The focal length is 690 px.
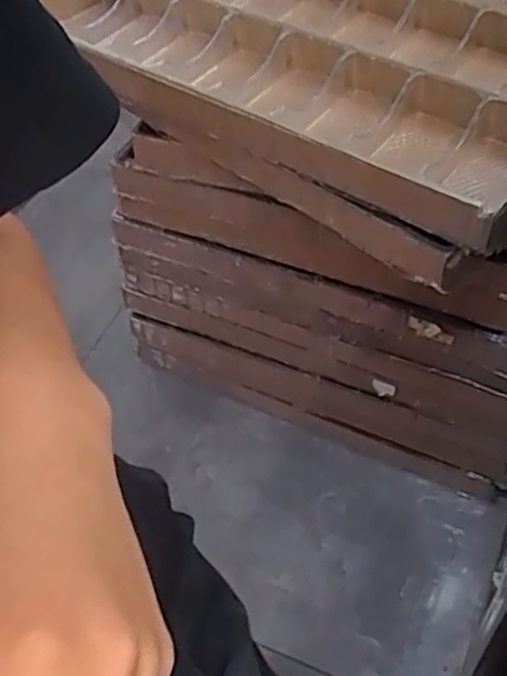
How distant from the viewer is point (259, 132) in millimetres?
671

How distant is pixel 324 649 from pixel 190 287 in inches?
21.10

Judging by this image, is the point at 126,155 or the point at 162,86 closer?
the point at 162,86

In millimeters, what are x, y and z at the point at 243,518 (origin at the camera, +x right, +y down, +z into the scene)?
(-15, 279, 1081)

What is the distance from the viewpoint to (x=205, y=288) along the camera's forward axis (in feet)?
3.297

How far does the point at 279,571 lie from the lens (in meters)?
1.024

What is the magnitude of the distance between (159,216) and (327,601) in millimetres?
584

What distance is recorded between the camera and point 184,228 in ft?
3.036

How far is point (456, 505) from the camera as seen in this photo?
1.053 m

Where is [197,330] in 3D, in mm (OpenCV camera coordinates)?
(-86, -13, 1089)

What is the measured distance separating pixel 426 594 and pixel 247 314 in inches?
18.23

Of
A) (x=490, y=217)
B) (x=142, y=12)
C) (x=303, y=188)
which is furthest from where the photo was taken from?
(x=142, y=12)

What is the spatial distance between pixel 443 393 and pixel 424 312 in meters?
0.147

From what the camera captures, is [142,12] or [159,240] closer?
[142,12]

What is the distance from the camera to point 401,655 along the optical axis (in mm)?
922

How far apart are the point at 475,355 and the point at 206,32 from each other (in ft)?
1.651

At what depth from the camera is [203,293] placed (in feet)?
3.340

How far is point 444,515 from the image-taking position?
1.048 m

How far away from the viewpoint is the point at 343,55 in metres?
0.714

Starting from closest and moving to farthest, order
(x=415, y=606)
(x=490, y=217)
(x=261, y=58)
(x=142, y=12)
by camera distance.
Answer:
(x=490, y=217), (x=261, y=58), (x=142, y=12), (x=415, y=606)

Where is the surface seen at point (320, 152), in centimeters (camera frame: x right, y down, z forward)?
(6.2, -17.1, 63.3)

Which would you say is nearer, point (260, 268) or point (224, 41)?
point (224, 41)

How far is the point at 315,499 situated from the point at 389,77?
0.633m
